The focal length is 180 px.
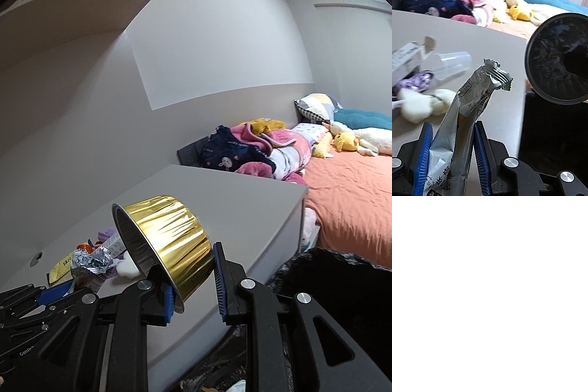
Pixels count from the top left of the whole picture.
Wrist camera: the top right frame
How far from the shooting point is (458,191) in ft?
0.322

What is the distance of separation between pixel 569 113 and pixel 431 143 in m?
0.465

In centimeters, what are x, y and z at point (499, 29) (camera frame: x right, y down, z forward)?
(7.8, -46.0, 119.2)

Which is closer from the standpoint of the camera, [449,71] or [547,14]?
[449,71]

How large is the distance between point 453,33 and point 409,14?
7.02 inches

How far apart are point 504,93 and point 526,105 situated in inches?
7.75

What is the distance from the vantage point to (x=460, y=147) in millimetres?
112

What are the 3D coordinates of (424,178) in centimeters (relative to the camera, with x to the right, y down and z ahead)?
(-2.9, 3.8, 7.7)

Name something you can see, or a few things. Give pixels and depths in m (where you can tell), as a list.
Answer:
- silver snack bag (453,153): 0.110 m
- grey table (419,35)

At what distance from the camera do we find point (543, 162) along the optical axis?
1.790 ft

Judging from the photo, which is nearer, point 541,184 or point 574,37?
point 541,184

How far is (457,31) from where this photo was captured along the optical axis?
16.56 inches

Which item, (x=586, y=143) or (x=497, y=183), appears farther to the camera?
(x=586, y=143)

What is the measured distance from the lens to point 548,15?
1.460m

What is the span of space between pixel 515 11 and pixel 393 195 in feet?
5.102

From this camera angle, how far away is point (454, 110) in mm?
116

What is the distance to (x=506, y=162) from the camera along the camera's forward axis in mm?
82

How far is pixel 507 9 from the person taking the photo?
1.522 meters
